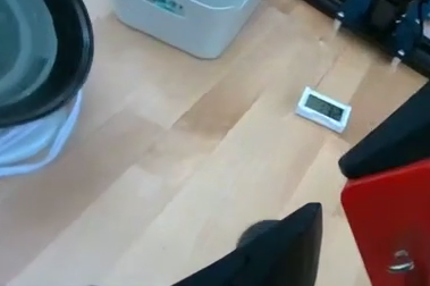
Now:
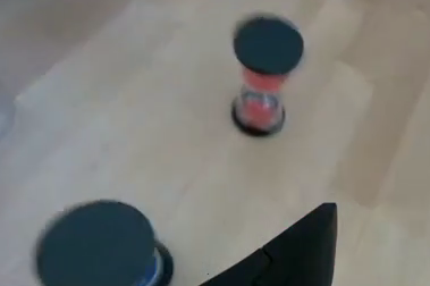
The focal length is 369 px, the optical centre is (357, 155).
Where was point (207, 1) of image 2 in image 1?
[202, 163]
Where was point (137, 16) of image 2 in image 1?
[132, 187]
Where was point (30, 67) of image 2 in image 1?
[11, 260]
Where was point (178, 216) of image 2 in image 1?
out of view
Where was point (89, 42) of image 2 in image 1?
[79, 223]
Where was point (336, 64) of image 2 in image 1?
[329, 220]
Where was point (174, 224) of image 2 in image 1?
out of view
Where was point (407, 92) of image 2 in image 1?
hidden
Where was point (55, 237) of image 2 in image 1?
out of view
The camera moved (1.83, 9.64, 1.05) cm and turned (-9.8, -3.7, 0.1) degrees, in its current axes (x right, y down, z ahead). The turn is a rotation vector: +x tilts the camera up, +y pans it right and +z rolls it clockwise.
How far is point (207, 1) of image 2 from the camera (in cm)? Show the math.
Same point in image 1: (202, 163)
Lens distortion: small
With the camera's turn undone = (202, 163) rotated by (9.8, 3.7, -0.1) degrees = (228, 100)
Shift in y = 100 − 1 = 99 px
Pixels from centre = 100 − 155 = -55 px
Depth = (focal length × move down − pixels from centre × move ahead) ÷ shift = (369 × 9.64 − (-55) × 1.05) ÷ 99 = (3557.16 − (-57.75)) ÷ 99 = 3614.91 ÷ 99 = 36.5 cm
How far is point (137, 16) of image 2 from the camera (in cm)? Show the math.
Same point in image 1: (132, 187)
Lens distortion: small
With the camera's turn undone = (132, 187) rotated by (9.8, 3.7, -0.1) degrees = (164, 124)
Shift in y = 124 − 16 = 108 px
Pixels from centre = 124 − 155 = -31 px
Depth = (focal length × move down − pixels from centre × move ahead) ÷ shift = (369 × 9.64 − (-31) × 1.05) ÷ 108 = (3557.16 − (-32.55)) ÷ 108 = 3589.71 ÷ 108 = 33.2 cm
